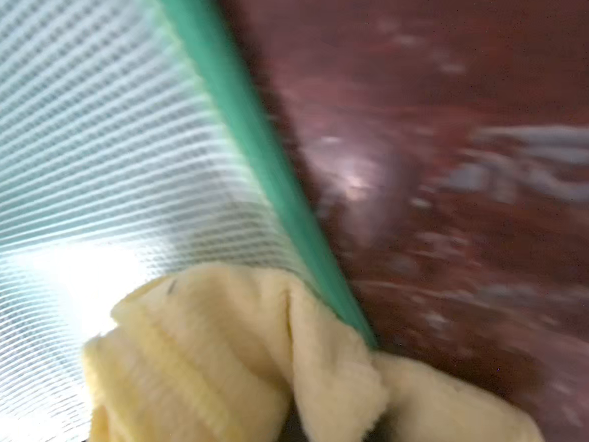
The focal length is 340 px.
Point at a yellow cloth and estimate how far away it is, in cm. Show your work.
Pixel: (222, 341)
Endpoints: (90, 389), (477, 389)
Size in the image = 477 − 90 = 387 px
Actual size ≈ 9.1 cm
Depth = focal length × actual size ÷ size in the image = 340 × 9.1 ÷ 387 = 8.0 cm
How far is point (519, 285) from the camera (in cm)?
7.0
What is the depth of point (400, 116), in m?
0.059
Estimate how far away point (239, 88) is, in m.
0.063
